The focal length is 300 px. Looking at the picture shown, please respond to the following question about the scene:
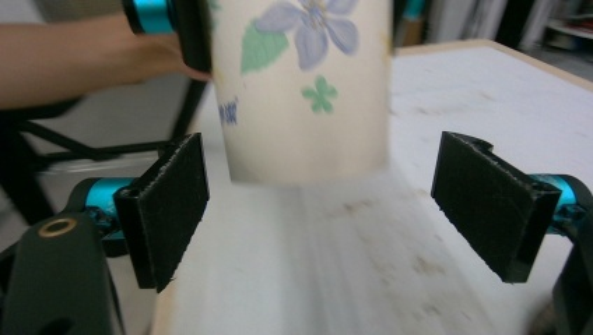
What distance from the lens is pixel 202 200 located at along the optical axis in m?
0.101

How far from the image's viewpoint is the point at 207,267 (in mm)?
224

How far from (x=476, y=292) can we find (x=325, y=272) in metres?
0.098

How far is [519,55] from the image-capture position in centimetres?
54.4

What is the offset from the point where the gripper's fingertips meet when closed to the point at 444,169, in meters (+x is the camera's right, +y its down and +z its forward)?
(0.041, -0.008, -0.011)

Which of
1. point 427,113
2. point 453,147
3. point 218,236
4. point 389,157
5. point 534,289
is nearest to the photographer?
point 453,147

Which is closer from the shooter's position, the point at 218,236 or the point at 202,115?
the point at 218,236

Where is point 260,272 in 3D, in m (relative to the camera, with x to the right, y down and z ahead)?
(-0.025, 0.075, 0.217)

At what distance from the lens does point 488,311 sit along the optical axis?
18.5 cm

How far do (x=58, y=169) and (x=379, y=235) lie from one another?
5.562 ft

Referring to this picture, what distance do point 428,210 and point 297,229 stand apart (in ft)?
0.363

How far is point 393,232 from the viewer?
237mm

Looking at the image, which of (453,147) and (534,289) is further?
(534,289)

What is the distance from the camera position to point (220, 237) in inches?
9.64

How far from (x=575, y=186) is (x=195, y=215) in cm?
10.6

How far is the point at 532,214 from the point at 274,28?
0.080 meters

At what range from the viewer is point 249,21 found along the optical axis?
0.088 meters

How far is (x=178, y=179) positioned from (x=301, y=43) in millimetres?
52

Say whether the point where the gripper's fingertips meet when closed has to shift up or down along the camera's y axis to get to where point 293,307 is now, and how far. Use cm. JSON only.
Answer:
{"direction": "down", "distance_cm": 8.3}

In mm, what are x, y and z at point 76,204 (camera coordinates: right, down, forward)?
(-57, 9, 78)

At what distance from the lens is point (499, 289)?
0.195 metres

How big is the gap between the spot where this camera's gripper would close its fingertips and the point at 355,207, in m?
0.156

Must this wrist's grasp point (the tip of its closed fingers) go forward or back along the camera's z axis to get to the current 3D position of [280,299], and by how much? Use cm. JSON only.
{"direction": "forward", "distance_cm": 8.9}

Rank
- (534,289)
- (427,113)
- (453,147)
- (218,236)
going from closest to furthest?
(453,147) < (534,289) < (218,236) < (427,113)

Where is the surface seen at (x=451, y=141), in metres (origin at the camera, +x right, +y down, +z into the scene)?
(0.050, -0.009, 0.097)

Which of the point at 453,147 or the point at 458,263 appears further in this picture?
the point at 458,263

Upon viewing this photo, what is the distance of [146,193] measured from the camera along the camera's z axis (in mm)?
69
